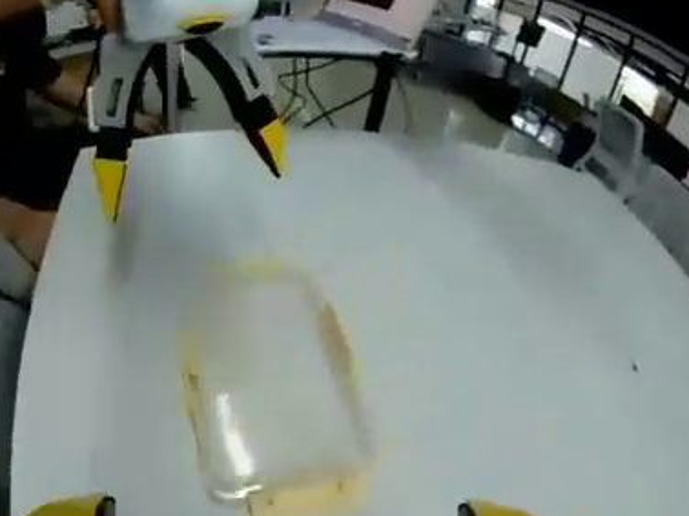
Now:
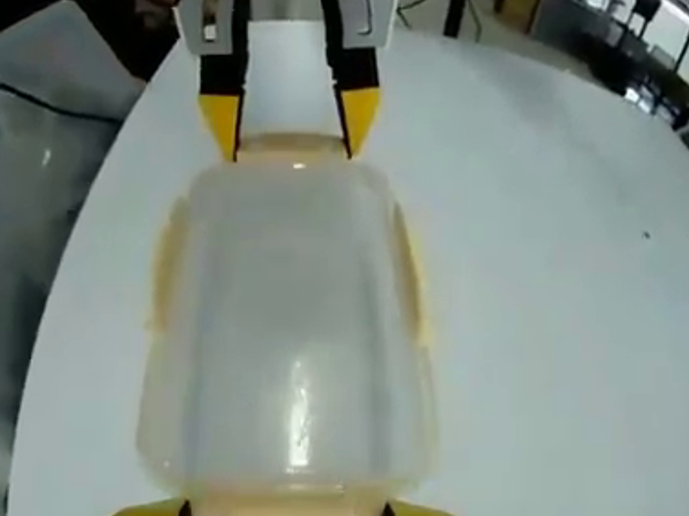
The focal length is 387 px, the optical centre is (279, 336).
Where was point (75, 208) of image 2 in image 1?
out of view
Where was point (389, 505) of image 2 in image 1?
on the gripper
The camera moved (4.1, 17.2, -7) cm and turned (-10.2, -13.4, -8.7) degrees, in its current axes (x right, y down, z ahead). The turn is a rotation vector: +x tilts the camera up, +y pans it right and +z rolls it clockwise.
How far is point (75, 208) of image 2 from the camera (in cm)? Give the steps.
In image 1: out of view, so can't triangulate
Estimated depth: about 32.1 cm
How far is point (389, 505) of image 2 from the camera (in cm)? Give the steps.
In image 1: it moves with the camera, so can't triangulate
Estimated depth: about 10.4 cm
